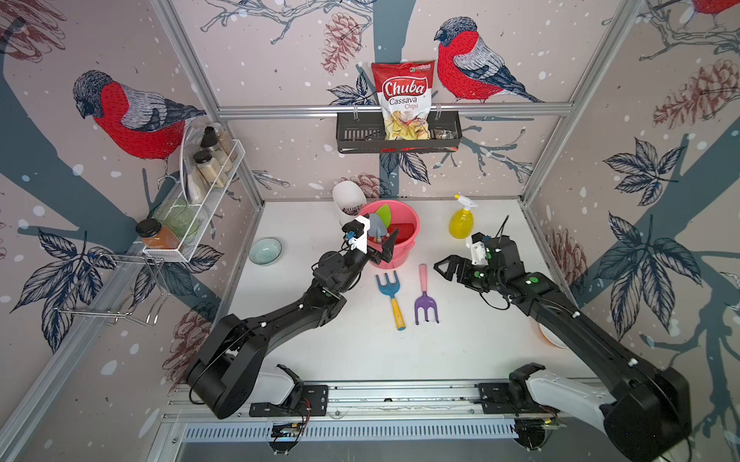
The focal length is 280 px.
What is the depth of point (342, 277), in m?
0.61
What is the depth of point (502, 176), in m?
1.22
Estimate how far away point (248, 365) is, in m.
0.42
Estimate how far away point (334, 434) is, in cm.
70.7
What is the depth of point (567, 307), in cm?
51.2
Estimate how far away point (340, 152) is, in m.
0.92
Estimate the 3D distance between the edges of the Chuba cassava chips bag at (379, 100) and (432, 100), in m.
0.16
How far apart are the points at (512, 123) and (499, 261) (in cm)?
65.6
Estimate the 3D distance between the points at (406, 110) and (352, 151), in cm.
21.5
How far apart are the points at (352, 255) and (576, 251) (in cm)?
81.2
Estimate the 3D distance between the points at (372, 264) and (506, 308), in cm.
49.2
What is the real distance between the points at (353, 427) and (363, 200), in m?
0.70
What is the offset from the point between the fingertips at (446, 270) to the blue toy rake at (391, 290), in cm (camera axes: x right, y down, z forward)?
-15.1, 8.6, 12.7
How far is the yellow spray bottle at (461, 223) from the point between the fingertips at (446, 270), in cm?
35.9
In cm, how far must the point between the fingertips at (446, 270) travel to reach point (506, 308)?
19.6
